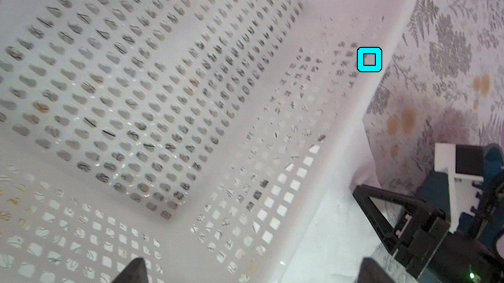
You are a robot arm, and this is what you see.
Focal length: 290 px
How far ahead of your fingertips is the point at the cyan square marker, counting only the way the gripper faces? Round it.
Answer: 0.18 meters
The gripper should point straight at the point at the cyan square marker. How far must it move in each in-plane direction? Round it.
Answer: Right 0.10 meters, up 0.01 meters
